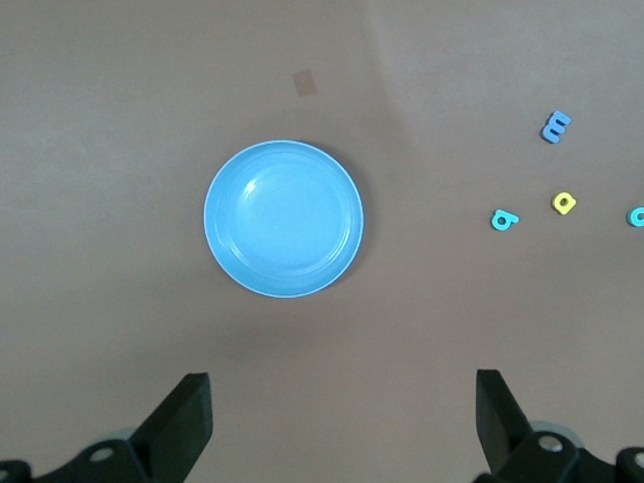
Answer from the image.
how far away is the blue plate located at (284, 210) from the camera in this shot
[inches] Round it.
about 23 in

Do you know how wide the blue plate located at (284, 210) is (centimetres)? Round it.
about 20 cm

